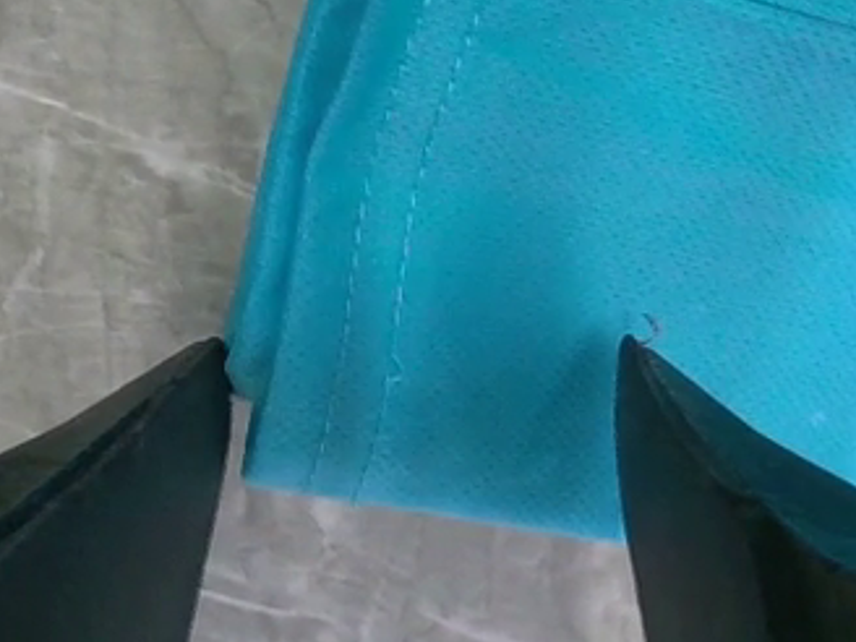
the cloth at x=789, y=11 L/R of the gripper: right
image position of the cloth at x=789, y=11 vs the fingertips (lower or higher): higher
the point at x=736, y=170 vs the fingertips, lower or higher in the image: higher
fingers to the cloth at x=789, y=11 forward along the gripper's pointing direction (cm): 3
